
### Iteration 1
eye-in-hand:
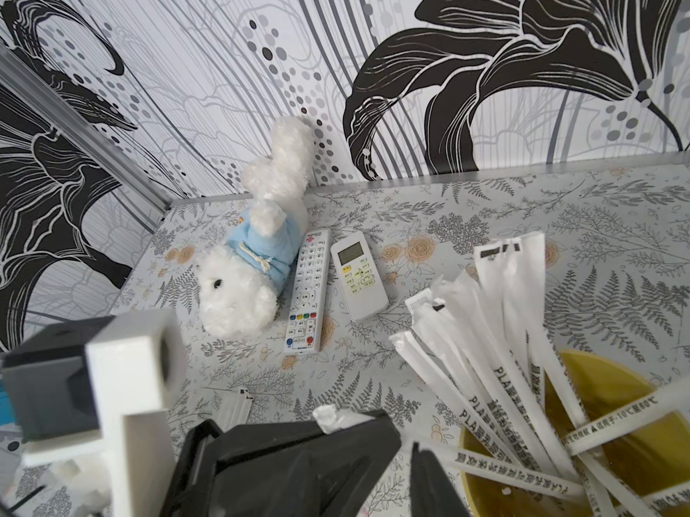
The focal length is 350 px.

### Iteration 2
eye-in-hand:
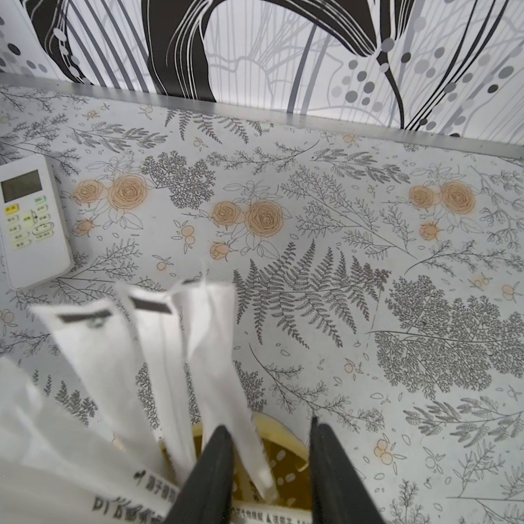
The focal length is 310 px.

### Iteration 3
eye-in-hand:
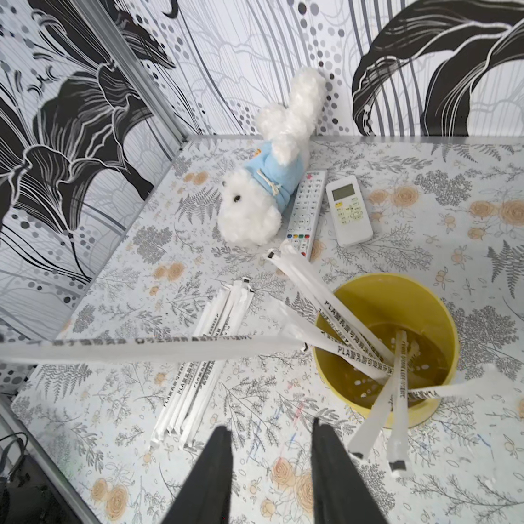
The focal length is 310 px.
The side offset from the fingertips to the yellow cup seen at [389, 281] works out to 10.6 cm to the right.
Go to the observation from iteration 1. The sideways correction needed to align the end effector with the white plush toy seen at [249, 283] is 15.1 cm to the left.
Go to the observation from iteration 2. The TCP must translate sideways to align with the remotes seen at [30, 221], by 23.1 cm to the left.
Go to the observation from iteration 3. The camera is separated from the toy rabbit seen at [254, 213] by 49.6 cm.
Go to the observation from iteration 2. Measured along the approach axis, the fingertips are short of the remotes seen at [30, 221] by 21.4 cm.
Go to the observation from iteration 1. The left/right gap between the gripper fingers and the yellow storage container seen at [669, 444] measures 16.2 cm to the right.
